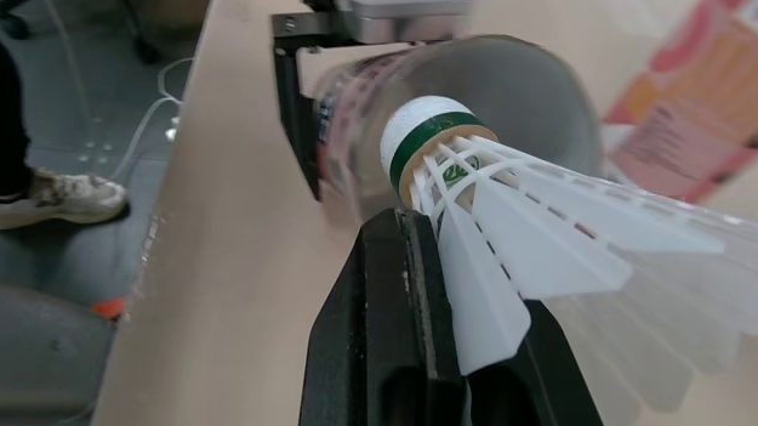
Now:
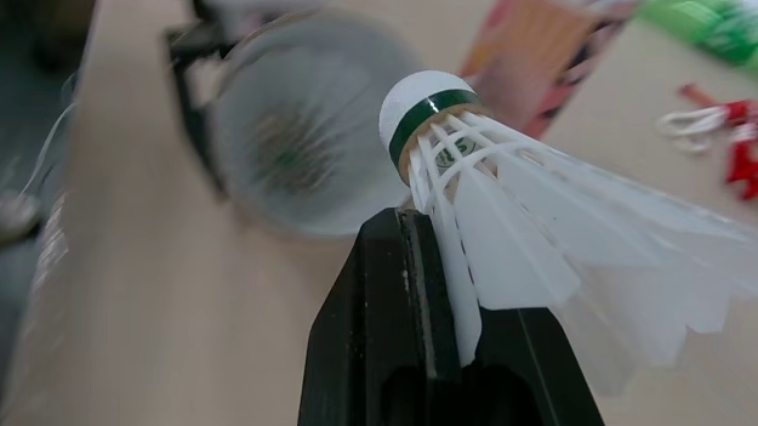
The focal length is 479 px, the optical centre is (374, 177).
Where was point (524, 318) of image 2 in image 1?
on the gripper
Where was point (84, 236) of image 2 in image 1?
[166, 235]
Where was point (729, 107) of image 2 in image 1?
out of view
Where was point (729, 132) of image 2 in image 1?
out of view
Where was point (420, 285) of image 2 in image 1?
on the gripper
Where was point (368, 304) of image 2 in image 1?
on the gripper
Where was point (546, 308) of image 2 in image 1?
on the gripper
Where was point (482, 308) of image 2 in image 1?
on the gripper
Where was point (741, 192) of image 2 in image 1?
out of view
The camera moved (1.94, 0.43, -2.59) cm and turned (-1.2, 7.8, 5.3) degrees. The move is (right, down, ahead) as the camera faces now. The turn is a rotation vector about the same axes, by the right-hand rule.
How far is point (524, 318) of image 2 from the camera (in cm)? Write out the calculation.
Same point in image 1: it moves with the camera, so can't triangulate
Depth by eye ≈ 6.1 cm
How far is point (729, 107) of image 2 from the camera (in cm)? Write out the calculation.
Same point in image 1: out of view, so can't triangulate
Depth by eye ≈ 49.5 cm
